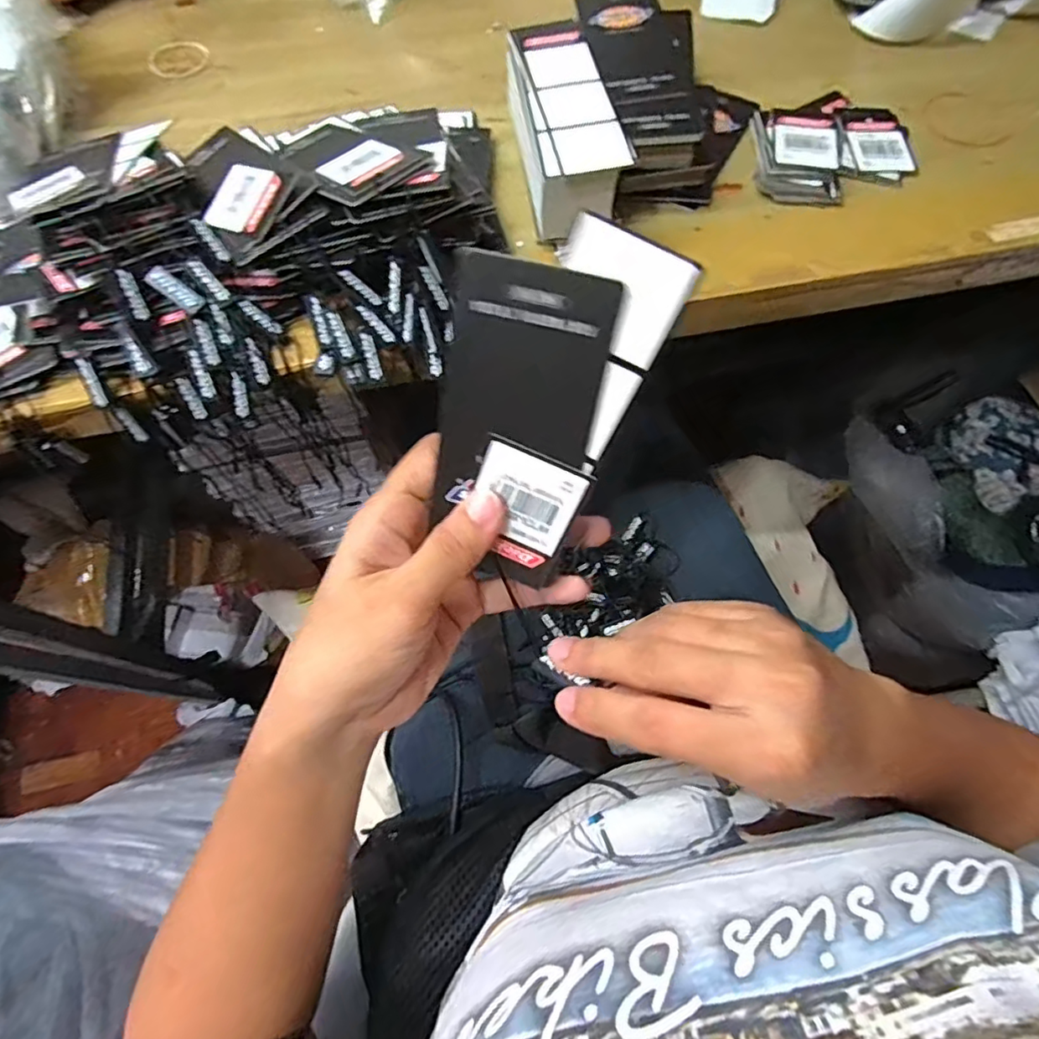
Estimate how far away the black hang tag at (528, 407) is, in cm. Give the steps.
Edges: (542, 263), (491, 570)
Actual span ≈ 10.3 cm
Span in the image = sqrt((542 - 491)^2 + (570 - 263)^2) = 311 px
Focal length ≈ 590 px
Depth = focal length * actual span / span in the image = 590 * 10.3 / 311 = 19.5 cm
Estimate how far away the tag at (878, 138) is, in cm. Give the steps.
Edges: (839, 115), (916, 172)
Actual span ≈ 5.8 cm
Span in the image = sqrt((916 - 839)^2 + (172 - 115)^2) = 96 px
Depth = focal length * actual span / span in the image = 590 * 5.8 / 96 = 35.6 cm
